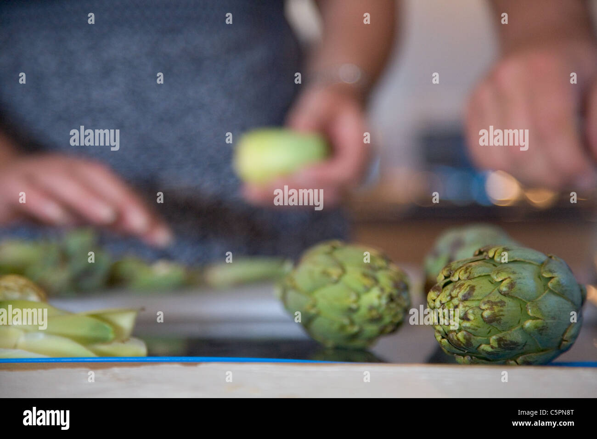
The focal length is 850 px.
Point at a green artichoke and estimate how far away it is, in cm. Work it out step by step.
Position in the image: (507, 306)
Endpoints: (431, 309), (581, 305)
Size in the image = √((581 - 431)² + (309 - 305)²) = 150 px
Real size ≈ 9.0 cm
Depth = focal length × real size / size in the image = 850 × 9.0 / 150 = 51.0 cm
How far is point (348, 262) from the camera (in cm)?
57.0
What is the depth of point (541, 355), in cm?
50.7
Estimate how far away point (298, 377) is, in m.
0.504
